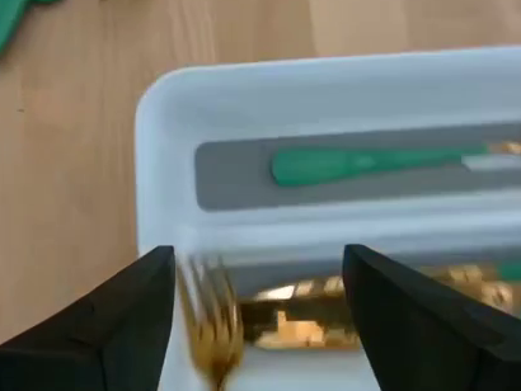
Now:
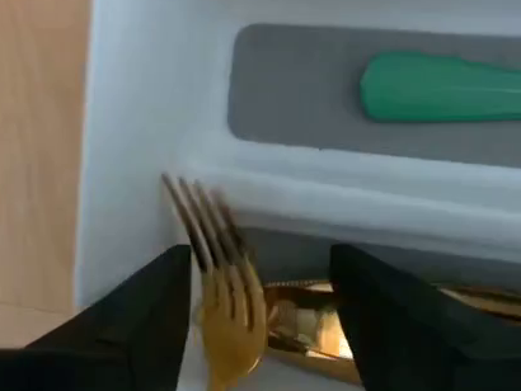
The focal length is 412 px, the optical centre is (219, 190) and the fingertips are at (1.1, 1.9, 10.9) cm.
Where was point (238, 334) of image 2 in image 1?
[222, 348]
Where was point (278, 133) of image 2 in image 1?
[230, 203]
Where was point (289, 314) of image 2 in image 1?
[259, 313]
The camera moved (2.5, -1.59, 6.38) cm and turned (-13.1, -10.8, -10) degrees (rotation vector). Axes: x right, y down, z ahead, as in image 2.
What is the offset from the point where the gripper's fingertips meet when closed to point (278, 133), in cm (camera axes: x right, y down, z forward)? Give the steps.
Same point in image 1: (230, 203)
Lens distortion: small
Without the rotation = (230, 203) rotated by (13.1, 10.8, 10) degrees = (316, 116)
Disparity in x = 316 − 278 = 38 px
Pixels from centre = 316 − 219 = 97 px
Depth = (focal length × move right − pixels from centre × move ahead) ÷ disparity = (412 × 2.5 − 97 × 6.38) ÷ 38 = (1030 − 618.86) ÷ 38 = 411.14 ÷ 38 = 10.8 cm
Right of the camera = (x − centre x) × depth ÷ focal length = (278 − 219) × 10.8 ÷ 412 = 1.5 cm
Down from the camera = (y − centre y) × depth ÷ focal length = (133 − 190) × 10.8 ÷ 412 = -1.5 cm
Offset = (right, down, depth) − fingertips = (1.5, -1.5, 10.8) − (1.1, 1.9, 10.9) = (0.4, -3.4, -0.1) cm
Between the fingers? no
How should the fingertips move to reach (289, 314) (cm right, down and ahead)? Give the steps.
Same point in image 1: (259, 313)
Lens distortion: small
Without the rotation = (259, 313) rotated by (13.1, 10.8, 10) degrees = (322, 230)
Disparity in y = 230 − 314 = -84 px
Pixels from centre = 230 − 190 = 40 px
Depth = (focal length × move down − pixels from centre × move ahead) ÷ disparity = (412 × (-1.59) − 40 × 6.38) ÷ (-84) = (-655.08 − 255.2) ÷ (-84) = -910.28 ÷ (-84) = 10.8 cm
Right of the camera = (x − centre x) × depth ÷ focal length = (289 − 219) × 10.8 ÷ 412 = 1.8 cm
Down from the camera = (y − centre y) × depth ÷ focal length = (314 − 190) × 10.8 ÷ 412 = 3.3 cm
Offset = (right, down, depth) − fingertips = (1.8, 3.3, 10.8) − (1.1, 1.9, 10.9) = (0.7, 1.4, -0.1) cm
Between the fingers? maybe
